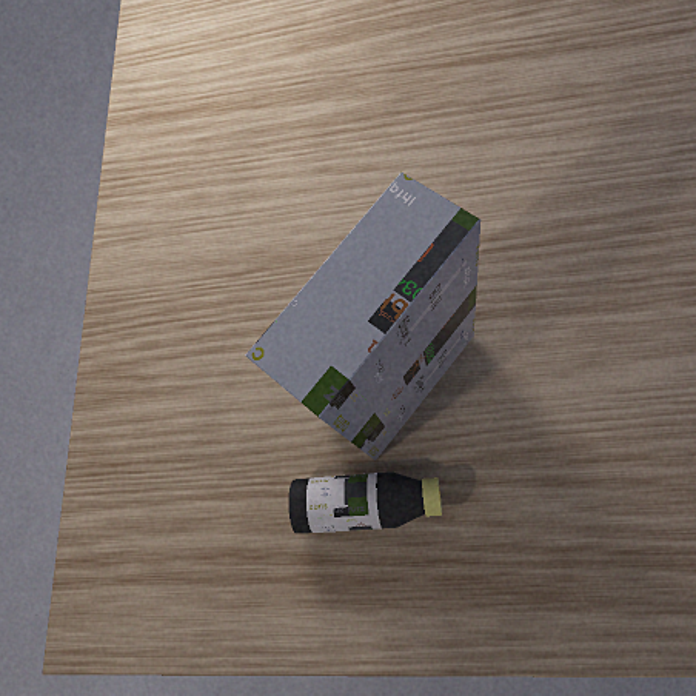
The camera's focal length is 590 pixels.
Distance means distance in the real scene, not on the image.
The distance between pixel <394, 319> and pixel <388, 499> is 8 inches.
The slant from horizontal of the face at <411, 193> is 0 degrees.
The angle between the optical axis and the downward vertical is 20 degrees.
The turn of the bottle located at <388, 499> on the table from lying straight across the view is 3 degrees.
